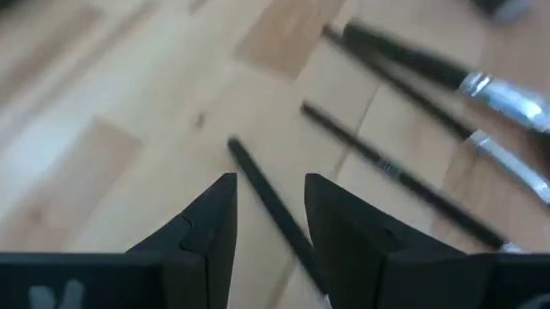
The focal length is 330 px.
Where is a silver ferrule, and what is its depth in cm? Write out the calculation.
Position in the image: (538, 112)
Endpoints: (508, 115), (519, 87)
Size in the image = sqrt((519 - 508)^2 + (115 - 87)^2) = 30 px
True size ≈ 1.5 cm
Distance = focal length * true size / size in the image = 330 * 1.5 / 30 = 16.5 cm
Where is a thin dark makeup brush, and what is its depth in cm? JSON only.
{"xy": [278, 211], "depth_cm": 14.9}
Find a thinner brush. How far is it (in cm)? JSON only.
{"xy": [470, 135], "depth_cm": 16.3}
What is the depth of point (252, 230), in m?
0.147
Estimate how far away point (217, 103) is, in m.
0.188
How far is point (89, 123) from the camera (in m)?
0.187
